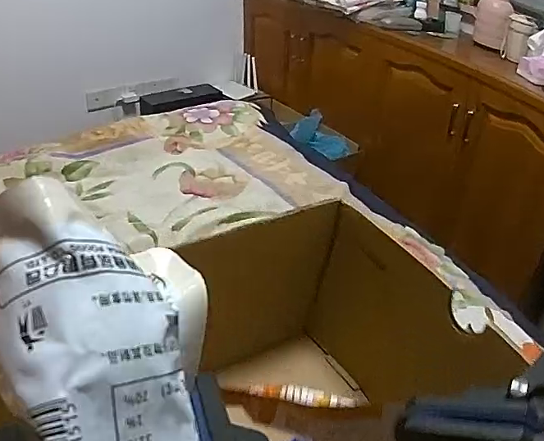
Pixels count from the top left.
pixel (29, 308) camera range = 7.4 cm.
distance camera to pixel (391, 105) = 166.5 cm.
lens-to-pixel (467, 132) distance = 143.5 cm.
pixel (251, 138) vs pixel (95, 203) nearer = Pixel (95, 203).
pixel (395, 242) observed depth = 31.7 cm.
